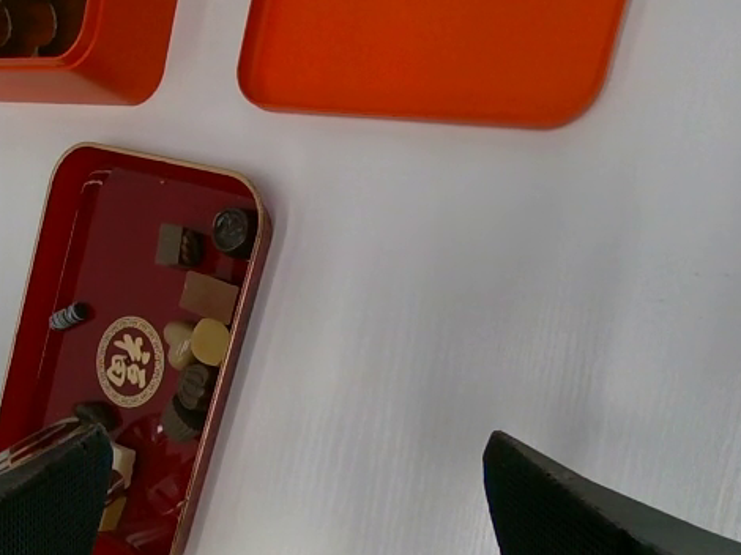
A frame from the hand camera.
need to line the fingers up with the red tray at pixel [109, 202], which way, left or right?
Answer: Left.
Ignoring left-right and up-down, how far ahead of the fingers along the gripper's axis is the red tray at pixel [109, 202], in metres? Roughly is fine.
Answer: 0.25 metres.
